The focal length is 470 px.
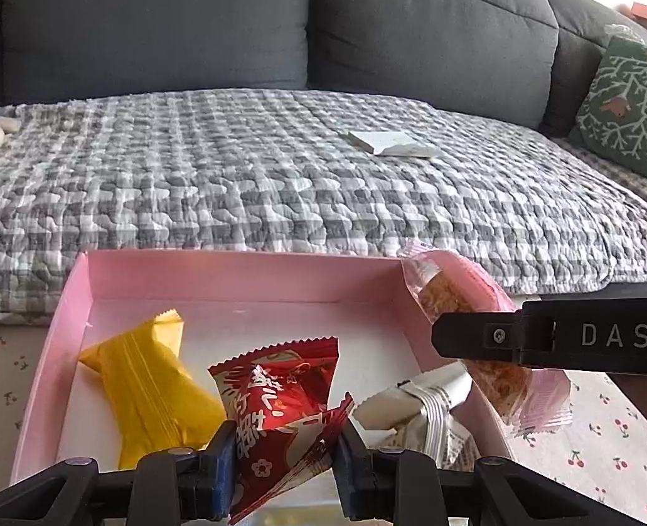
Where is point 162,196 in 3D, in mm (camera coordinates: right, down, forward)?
(-138, -60, 386)

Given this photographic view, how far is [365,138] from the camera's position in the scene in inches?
21.21

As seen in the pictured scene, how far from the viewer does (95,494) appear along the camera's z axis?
78mm

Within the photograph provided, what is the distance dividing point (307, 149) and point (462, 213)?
6.92 inches

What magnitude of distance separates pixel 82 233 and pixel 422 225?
11.52 inches

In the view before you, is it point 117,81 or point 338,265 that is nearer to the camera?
point 338,265

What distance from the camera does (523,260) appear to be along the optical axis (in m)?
0.446

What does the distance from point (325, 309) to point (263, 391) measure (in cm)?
23.0

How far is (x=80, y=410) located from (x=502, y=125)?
36.41 inches

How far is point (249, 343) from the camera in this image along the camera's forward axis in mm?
324

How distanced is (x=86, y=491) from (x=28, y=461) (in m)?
0.148

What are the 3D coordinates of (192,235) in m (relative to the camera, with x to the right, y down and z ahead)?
(-0.105, -0.023, 0.368)

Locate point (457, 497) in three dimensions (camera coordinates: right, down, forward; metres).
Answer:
(0.030, 0.049, 0.088)

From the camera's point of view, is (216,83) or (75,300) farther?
(216,83)

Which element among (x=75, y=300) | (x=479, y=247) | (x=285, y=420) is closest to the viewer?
(x=285, y=420)

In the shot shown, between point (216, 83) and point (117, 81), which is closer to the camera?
point (117, 81)

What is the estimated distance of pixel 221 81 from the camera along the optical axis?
0.758 m

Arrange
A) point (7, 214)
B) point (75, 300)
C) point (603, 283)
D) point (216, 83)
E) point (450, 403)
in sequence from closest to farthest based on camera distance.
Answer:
point (450, 403) → point (75, 300) → point (7, 214) → point (603, 283) → point (216, 83)

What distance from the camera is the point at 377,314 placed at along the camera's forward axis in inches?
14.65

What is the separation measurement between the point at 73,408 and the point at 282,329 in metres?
0.159

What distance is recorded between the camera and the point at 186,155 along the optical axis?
1.551 ft

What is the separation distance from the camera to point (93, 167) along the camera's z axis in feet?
1.384

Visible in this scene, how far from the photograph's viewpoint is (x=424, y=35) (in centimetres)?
83.3
